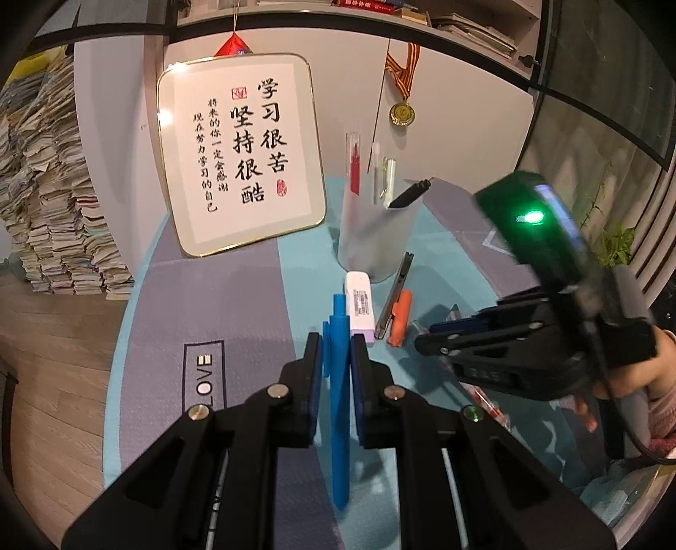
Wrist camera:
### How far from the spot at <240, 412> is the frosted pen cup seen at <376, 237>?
The distance of the frosted pen cup seen at <376, 237> from the spot at <240, 412> is about 0.200 m.

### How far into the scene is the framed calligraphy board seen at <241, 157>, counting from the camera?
The picture puts the framed calligraphy board seen at <241, 157> at a depth of 0.262 m.

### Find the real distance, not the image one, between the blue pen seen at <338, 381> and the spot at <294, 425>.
The blue pen seen at <338, 381> and the spot at <294, 425> are 0.053 m apart.

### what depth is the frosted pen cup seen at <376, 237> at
Relative to the camera, the frosted pen cup seen at <376, 237> sits at a depth of 0.238 m.

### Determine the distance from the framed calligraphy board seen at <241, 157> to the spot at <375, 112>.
From the framed calligraphy board seen at <241, 157> to the spot at <375, 112> it is 0.436 m.

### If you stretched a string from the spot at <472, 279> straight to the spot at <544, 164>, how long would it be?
The straight-line distance between the spot at <472, 279> and the spot at <544, 164> is 0.754 m.

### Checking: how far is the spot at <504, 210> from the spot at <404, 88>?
The Euclidean distance from the spot at <504, 210> to the spot at <404, 88> measures 0.577 m.

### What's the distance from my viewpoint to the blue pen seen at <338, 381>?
The blue pen seen at <338, 381> appears at a camera distance of 0.118 m.

